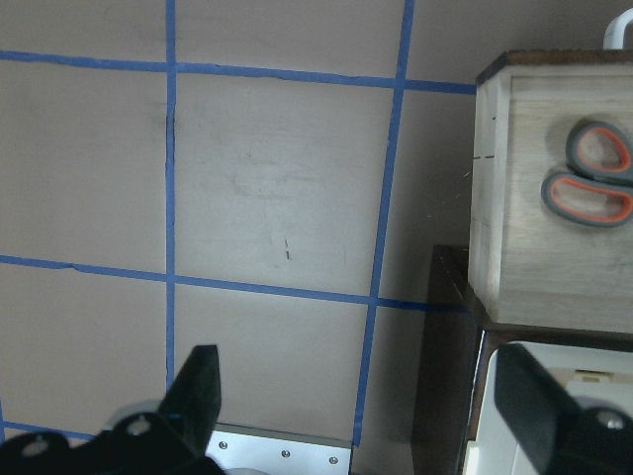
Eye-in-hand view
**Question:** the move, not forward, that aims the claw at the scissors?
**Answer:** right: 193 millimetres and up: 29 millimetres

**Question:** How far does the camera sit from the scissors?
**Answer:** approx. 362 millimetres

